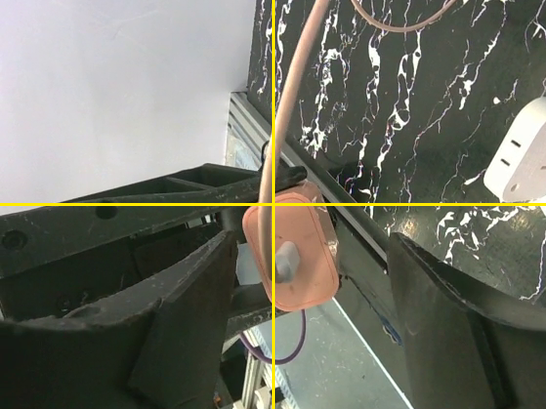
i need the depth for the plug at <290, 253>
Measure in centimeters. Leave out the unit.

13.7

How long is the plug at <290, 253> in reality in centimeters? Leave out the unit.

1.4

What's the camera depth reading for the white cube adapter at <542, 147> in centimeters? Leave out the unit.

21.6

